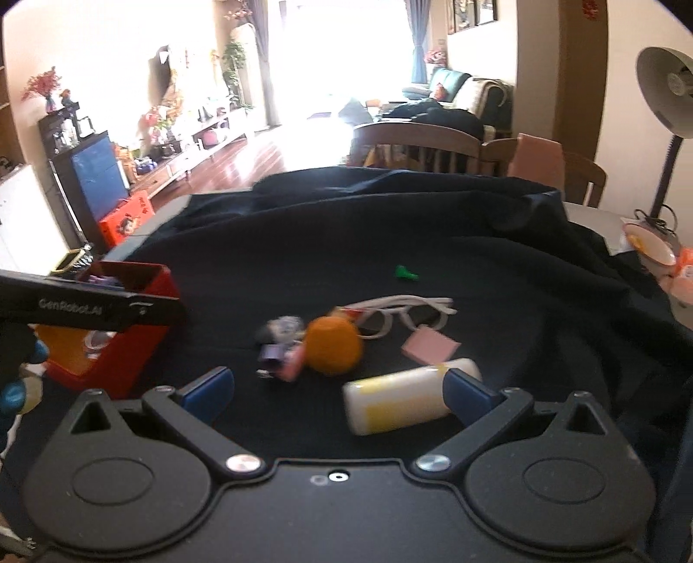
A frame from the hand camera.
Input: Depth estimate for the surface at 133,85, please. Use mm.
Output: about 2100 millimetres
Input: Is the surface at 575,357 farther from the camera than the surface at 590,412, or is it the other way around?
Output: the surface at 575,357
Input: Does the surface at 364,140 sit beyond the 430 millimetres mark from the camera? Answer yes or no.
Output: yes
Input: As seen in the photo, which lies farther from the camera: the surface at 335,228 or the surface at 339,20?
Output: the surface at 339,20
